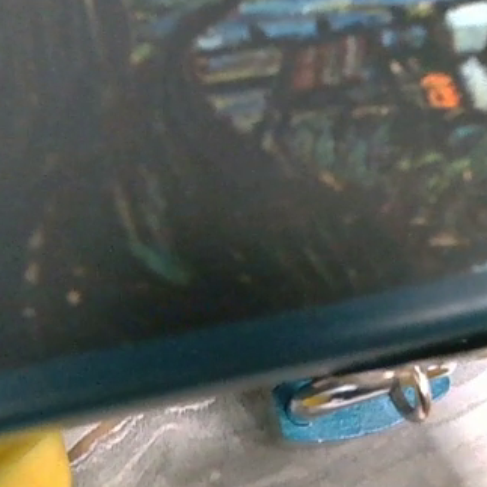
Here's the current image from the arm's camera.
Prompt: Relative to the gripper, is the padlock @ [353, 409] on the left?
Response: nope

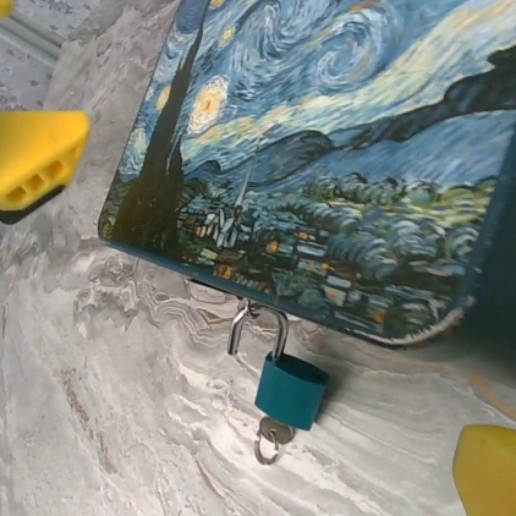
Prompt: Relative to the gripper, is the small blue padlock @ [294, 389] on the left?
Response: nope

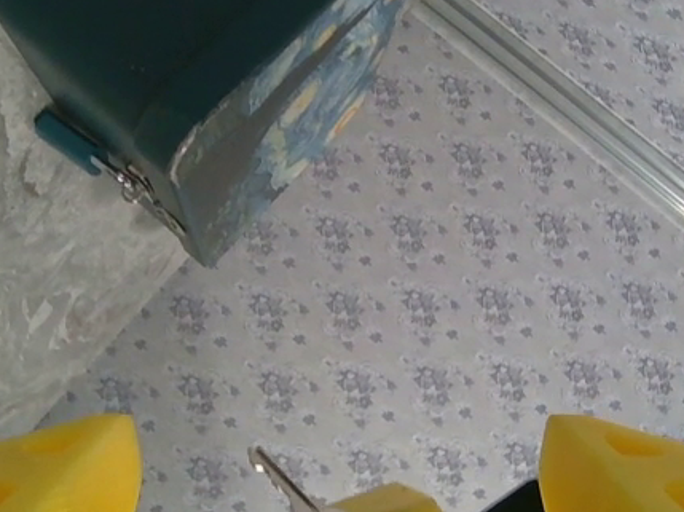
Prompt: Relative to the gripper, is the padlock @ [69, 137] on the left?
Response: yep

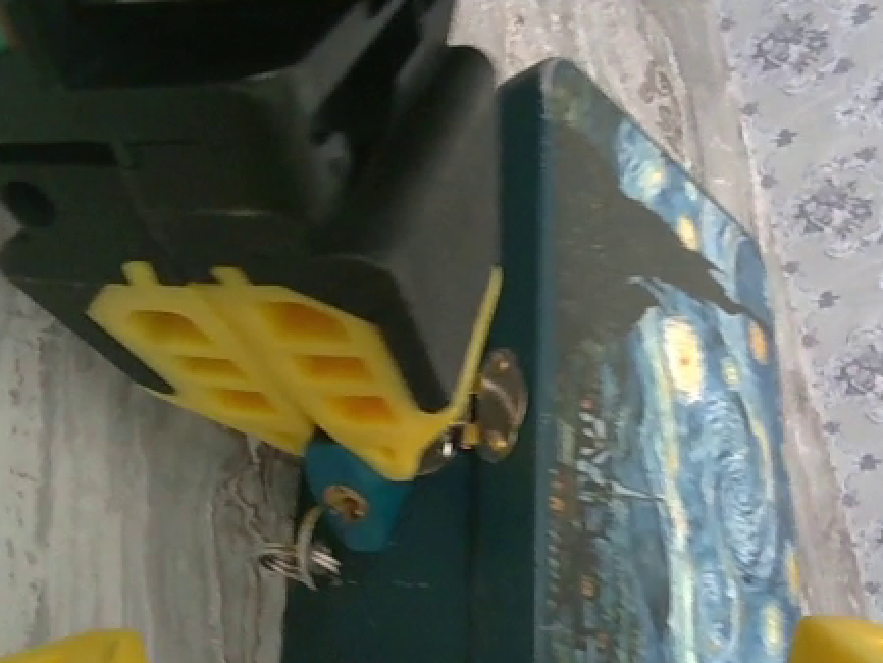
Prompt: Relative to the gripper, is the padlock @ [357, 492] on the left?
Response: yep

